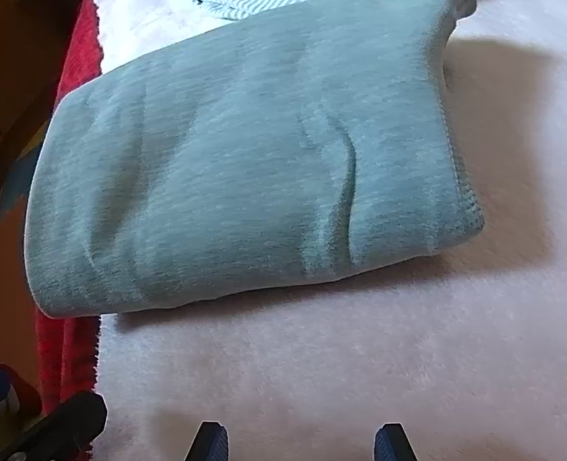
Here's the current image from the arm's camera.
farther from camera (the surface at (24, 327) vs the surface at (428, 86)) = The surface at (24, 327)
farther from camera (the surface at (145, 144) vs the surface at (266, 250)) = The surface at (145, 144)
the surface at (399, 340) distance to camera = 14 centimetres
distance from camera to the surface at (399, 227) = 13 centimetres
